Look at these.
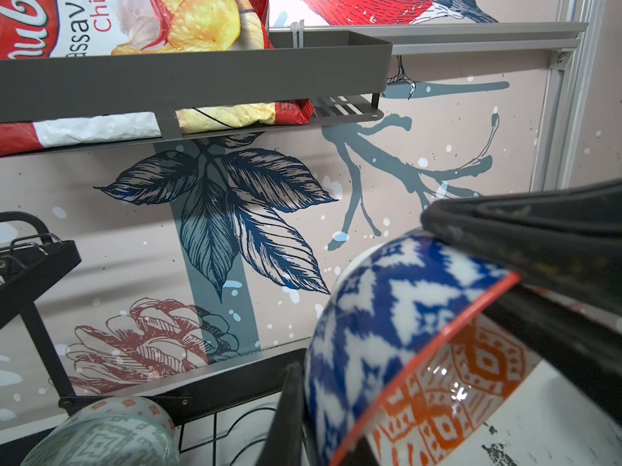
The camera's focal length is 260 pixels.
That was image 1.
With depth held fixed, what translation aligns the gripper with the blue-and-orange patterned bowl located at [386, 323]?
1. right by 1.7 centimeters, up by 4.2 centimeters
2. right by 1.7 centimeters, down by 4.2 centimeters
1. right by 1.7 centimeters, up by 4.2 centimeters
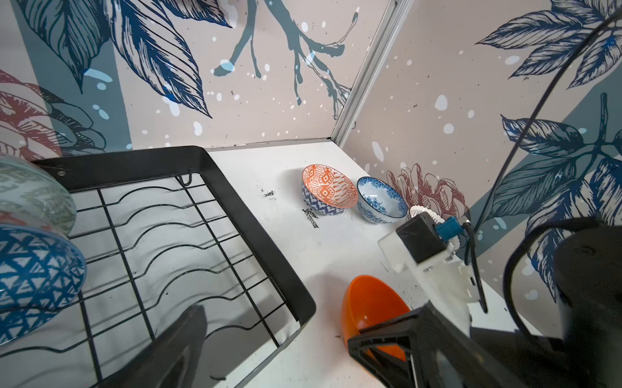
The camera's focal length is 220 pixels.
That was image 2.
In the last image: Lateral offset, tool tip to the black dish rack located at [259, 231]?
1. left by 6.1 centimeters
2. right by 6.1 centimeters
1. left by 6.1 centimeters
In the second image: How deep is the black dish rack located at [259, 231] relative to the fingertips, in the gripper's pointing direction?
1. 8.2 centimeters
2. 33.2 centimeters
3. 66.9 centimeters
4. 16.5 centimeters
4. 16.5 centimeters
